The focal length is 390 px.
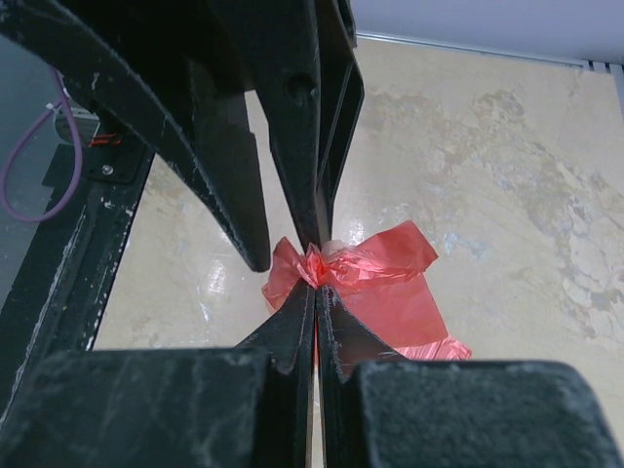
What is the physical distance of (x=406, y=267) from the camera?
0.141 metres

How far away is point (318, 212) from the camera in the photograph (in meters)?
0.139

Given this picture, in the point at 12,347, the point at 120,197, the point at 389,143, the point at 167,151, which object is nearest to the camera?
the point at 167,151

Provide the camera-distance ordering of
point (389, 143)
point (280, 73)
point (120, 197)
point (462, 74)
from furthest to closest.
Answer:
point (462, 74) > point (389, 143) > point (120, 197) > point (280, 73)

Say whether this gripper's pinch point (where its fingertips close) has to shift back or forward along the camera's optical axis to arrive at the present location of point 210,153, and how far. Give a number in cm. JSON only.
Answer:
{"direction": "back", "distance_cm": 2.4}

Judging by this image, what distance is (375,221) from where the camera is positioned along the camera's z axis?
1.694 feet

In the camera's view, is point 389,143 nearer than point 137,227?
No

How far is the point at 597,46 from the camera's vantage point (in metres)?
0.666

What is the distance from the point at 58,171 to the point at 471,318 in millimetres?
573

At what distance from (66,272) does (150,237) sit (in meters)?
0.105

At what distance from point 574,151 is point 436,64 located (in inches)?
10.02

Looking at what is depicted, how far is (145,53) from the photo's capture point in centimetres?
10.0

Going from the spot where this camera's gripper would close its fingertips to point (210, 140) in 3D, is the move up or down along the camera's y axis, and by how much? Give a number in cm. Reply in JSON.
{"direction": "up", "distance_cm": 5.0}

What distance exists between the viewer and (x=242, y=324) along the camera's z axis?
458 mm

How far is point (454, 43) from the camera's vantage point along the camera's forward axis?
0.672m

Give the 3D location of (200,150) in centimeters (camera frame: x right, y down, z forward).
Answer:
(-3.8, -2.9, 12.3)

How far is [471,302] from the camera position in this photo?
19.00 inches

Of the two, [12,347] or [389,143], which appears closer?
[12,347]

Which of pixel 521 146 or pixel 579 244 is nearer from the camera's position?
pixel 579 244

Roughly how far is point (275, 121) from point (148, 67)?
36 mm

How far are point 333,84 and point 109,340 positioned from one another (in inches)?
16.95

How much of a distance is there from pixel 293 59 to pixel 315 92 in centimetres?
1.2

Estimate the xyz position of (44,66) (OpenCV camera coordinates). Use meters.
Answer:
(-0.416, -0.262, 0.573)

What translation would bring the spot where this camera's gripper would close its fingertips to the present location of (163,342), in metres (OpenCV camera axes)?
(-0.181, 0.102, 0.296)

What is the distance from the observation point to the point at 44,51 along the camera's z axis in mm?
94

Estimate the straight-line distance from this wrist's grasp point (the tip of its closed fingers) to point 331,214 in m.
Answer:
0.031

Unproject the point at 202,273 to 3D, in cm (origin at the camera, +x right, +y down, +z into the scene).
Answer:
(-14.6, 4.2, 47.8)
